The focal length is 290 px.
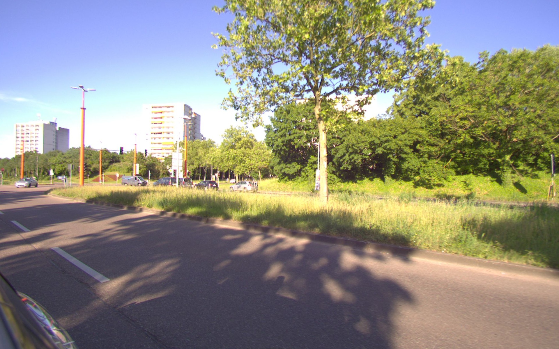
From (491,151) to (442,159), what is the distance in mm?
5493

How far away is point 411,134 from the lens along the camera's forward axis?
30417 millimetres

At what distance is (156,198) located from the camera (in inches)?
514

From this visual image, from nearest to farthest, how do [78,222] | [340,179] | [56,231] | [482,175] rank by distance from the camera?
1. [56,231]
2. [78,222]
3. [482,175]
4. [340,179]

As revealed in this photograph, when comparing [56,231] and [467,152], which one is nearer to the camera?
[56,231]

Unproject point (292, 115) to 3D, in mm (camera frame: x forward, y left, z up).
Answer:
(38541, -2320, 7516)

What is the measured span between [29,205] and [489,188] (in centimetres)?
3588

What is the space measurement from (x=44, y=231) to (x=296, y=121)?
33134mm

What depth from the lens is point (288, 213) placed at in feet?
27.7

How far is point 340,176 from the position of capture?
4029cm

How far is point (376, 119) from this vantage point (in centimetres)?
3264

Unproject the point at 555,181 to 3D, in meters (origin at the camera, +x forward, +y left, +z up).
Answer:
(25.27, -24.41, -0.69)

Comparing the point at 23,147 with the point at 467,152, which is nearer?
the point at 467,152

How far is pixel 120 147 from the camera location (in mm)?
43749

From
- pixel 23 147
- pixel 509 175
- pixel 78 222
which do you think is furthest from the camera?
pixel 23 147

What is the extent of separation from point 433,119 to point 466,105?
3.36m

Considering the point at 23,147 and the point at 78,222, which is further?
the point at 23,147

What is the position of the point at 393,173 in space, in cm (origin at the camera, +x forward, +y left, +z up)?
(3345, -1363, 2)

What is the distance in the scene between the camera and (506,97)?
2407cm

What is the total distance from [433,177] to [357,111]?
2411 centimetres

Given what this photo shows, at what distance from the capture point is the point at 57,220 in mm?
10043

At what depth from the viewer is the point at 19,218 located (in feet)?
35.4

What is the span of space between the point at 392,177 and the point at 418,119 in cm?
813
